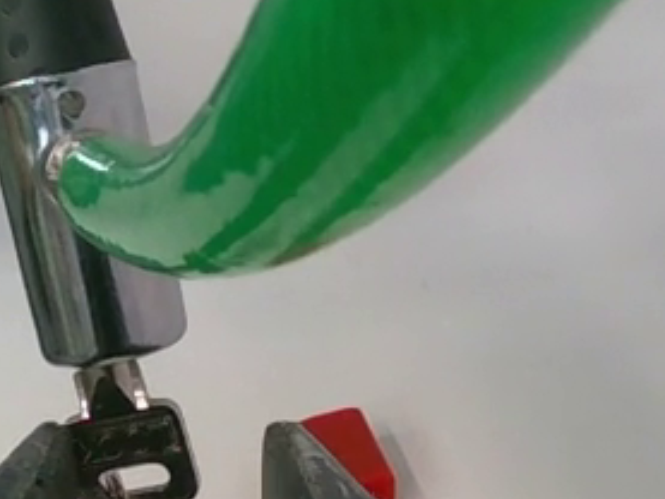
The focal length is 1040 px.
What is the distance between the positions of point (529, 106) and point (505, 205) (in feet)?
0.260

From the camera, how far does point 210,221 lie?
83 millimetres

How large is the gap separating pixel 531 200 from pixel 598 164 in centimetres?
3.9

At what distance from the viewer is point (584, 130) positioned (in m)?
0.493

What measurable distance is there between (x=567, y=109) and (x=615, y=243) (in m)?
0.100

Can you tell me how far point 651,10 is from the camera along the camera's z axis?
577 mm

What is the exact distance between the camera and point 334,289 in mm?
417

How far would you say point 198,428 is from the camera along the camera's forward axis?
1.191 feet

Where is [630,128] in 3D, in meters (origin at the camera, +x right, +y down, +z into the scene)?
(0.130, -0.053, 0.492)

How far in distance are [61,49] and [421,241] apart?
0.321 m

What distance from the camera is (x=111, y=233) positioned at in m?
0.106

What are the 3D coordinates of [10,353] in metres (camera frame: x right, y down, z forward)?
(-0.129, 0.042, 0.398)

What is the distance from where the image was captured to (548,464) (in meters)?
0.345

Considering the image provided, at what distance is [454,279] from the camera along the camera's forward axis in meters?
0.418

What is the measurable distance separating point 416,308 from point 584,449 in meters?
0.087

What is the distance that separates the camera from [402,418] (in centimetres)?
36.2

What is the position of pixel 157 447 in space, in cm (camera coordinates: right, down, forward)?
(-2.4, 2.7, 13.6)
